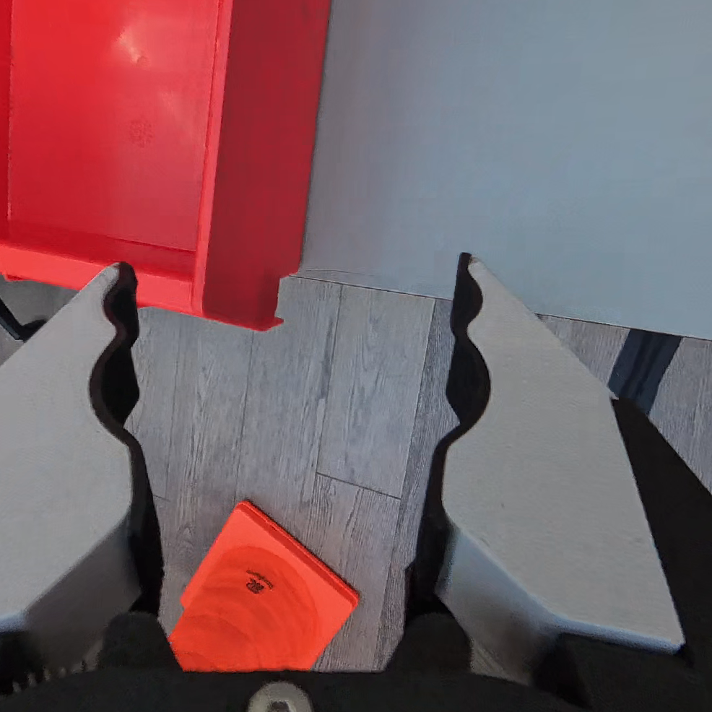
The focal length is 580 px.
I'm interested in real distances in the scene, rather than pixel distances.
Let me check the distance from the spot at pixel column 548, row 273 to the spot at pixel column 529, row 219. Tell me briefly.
Around 0.9 in, point to point.
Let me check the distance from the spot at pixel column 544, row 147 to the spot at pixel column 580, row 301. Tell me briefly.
Around 2.4 in, point to point.
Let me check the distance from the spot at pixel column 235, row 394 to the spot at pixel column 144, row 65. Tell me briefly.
Around 35.9 in, point to point.
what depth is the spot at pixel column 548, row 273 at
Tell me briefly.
Somewhere near 9.2 in.
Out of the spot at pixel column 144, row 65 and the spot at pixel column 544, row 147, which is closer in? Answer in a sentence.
The spot at pixel column 544, row 147 is closer to the camera.
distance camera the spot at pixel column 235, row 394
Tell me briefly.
About 45.0 in.
